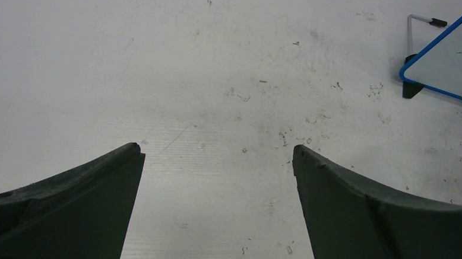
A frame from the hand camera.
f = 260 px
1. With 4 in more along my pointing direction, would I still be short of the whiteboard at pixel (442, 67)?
yes
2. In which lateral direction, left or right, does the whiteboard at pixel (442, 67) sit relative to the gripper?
right
